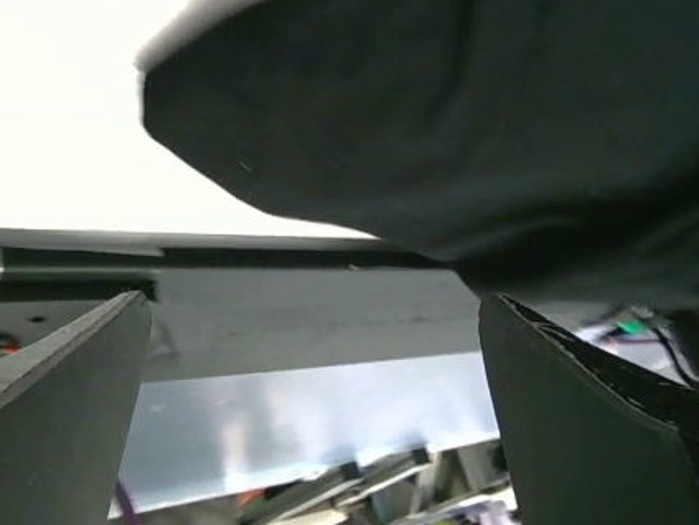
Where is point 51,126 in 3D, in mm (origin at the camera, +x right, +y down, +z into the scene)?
(-84, -38, 176)

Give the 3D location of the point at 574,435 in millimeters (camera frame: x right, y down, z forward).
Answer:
(33, 25, 97)

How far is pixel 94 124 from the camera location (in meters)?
0.181

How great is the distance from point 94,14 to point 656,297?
0.924 ft

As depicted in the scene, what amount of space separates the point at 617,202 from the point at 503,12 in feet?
0.528

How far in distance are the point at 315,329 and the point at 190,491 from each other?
16.43 inches

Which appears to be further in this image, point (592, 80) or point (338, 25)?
point (592, 80)

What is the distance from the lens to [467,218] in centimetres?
29.5

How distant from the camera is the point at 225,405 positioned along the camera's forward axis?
1.504ft

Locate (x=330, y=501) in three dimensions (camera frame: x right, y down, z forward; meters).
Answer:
(-0.031, 0.370, 1.025)

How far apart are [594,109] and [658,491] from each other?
174 mm

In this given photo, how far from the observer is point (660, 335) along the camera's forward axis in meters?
0.597

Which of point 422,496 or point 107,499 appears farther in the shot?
point 422,496

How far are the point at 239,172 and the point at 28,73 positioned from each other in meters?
0.062

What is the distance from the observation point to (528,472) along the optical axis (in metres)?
0.119

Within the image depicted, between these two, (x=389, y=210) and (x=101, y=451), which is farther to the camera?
(x=389, y=210)

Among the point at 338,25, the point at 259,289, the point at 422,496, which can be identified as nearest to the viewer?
the point at 338,25

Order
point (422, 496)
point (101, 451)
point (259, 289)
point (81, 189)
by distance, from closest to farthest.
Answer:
point (101, 451) < point (81, 189) < point (259, 289) < point (422, 496)

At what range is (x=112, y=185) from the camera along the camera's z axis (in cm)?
20.9

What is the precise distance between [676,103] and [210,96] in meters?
0.173

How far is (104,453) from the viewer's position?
0.386 feet

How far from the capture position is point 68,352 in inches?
4.05

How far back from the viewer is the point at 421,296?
1.250 ft
